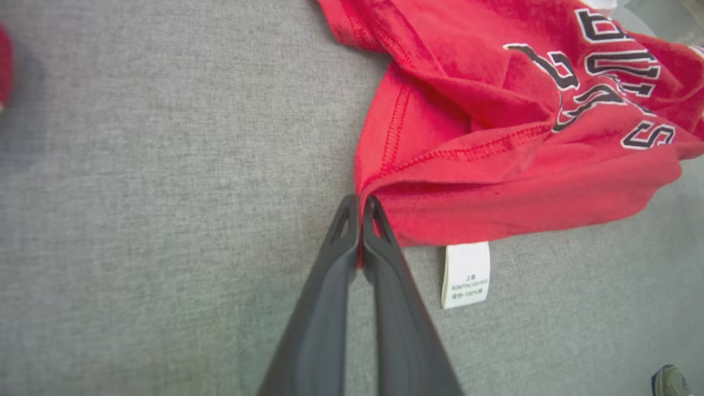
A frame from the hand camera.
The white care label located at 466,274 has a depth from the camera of 13.1 cm.
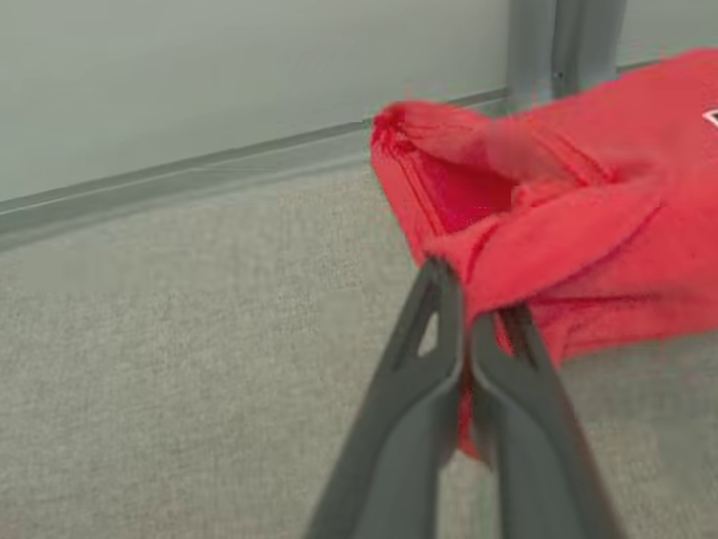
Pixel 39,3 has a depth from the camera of 47.9 cm.
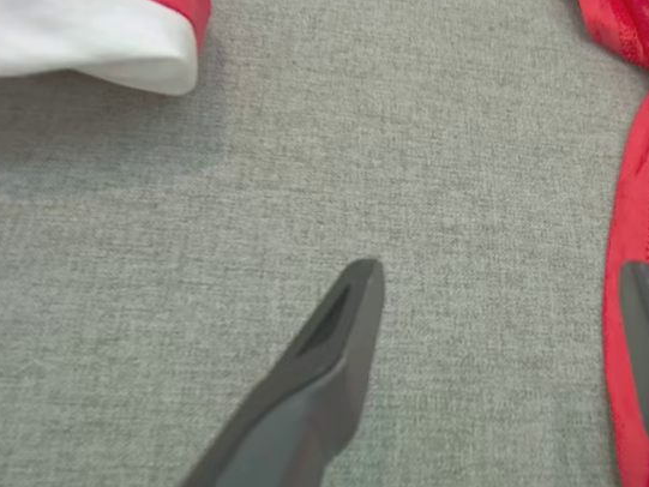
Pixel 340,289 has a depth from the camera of 9.9 cm.
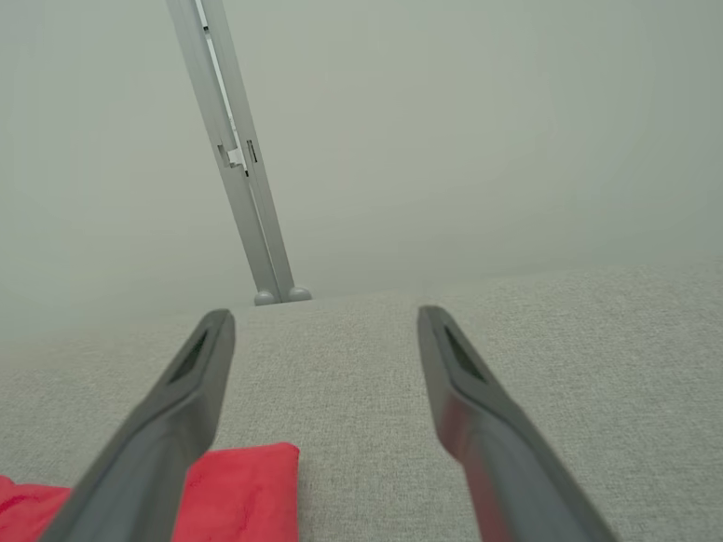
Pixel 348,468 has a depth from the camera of 26.8 cm.
